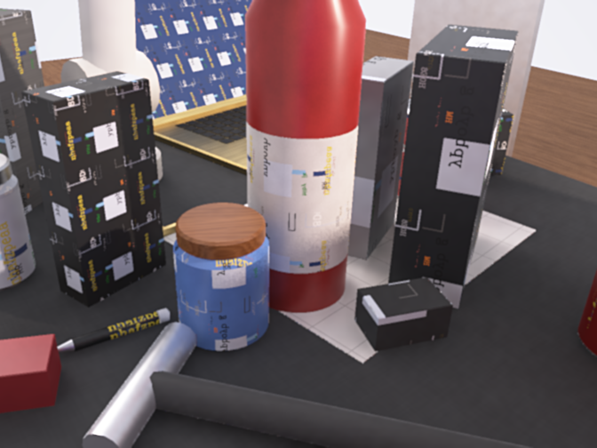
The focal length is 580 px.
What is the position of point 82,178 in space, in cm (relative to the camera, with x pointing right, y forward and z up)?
(-16.6, 44.9, 3.5)

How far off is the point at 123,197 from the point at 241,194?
0.741 ft

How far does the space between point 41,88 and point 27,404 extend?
0.227 meters

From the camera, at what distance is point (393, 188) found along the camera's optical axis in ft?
1.978

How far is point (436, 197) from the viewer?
46.9cm

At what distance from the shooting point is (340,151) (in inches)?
17.22

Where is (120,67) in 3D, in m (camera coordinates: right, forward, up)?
(-0.194, 0.638, 0.171)

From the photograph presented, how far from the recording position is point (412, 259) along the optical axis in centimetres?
50.1

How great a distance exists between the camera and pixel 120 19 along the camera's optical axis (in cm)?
61.1

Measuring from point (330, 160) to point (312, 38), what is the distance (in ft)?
0.296

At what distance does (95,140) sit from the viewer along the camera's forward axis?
0.448 metres

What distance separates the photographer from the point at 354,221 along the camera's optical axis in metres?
0.559

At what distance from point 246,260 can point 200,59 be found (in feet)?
2.046

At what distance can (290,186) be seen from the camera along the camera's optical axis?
0.440 meters

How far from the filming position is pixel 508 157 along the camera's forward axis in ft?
2.735

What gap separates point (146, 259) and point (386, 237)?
0.246m

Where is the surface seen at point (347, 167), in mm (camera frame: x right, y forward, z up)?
(38, 452, 44)

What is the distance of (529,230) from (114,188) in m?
0.437
